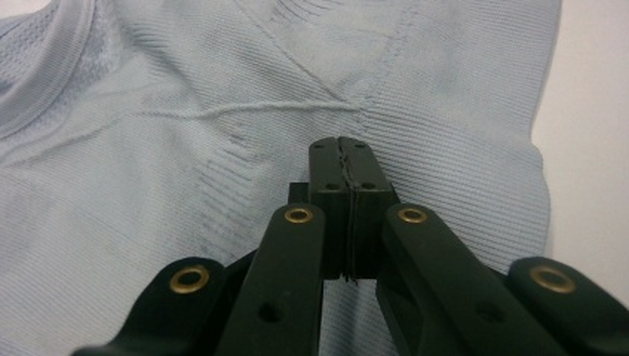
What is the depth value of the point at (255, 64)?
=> Its depth is about 14.2 centimetres.
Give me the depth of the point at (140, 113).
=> It's 15.1 centimetres away.
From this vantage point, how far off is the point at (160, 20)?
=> Looks like 16.0 centimetres.
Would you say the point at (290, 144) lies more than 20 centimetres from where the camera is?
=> no
